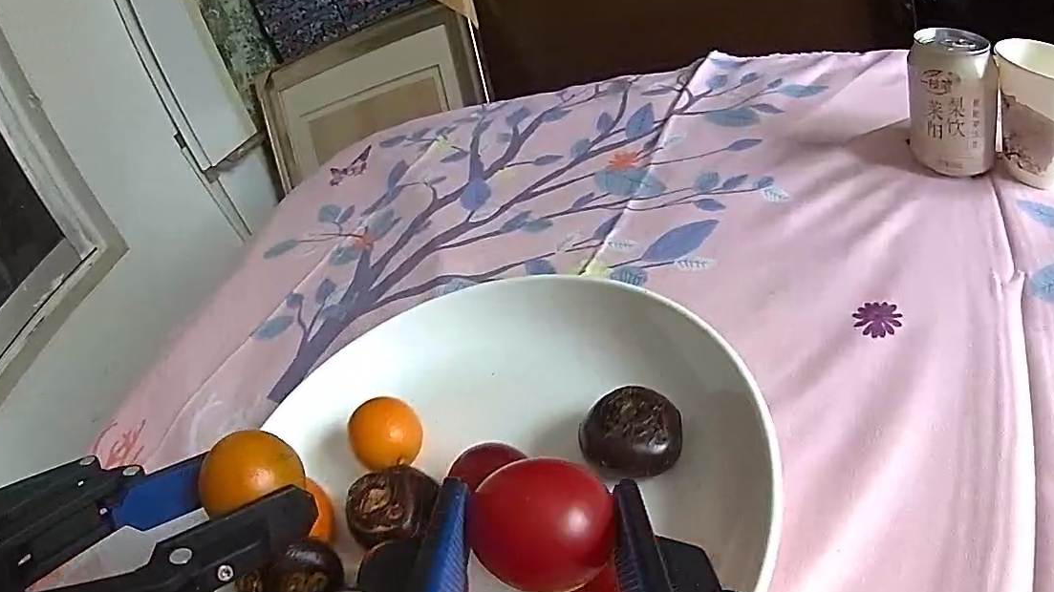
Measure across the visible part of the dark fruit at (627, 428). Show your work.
True size ≈ 3.9 cm
Opposite edges: (586, 414), (681, 447)
Size in pixels = √((681 - 586)² + (447 - 414)²) = 101 px
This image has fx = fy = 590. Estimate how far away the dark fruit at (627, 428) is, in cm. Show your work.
Depth = focal length × true size / size in pixels = 590 × 3.9 / 101 = 22.8 cm
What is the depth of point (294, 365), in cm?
38.4
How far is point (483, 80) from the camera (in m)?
1.12
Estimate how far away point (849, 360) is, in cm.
24.4
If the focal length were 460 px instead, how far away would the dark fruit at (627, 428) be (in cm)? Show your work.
Depth = focal length × true size / size in pixels = 460 × 3.9 / 101 = 17.8 cm
